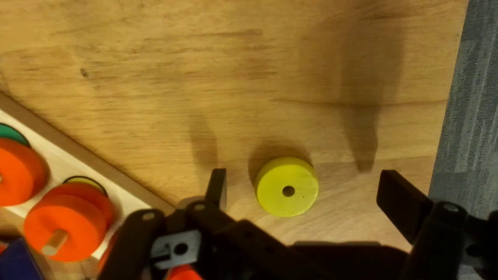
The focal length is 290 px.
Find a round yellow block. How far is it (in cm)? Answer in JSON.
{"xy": [278, 196], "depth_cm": 16.2}
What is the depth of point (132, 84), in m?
0.14
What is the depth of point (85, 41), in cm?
13.6
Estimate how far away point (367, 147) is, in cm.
16.4
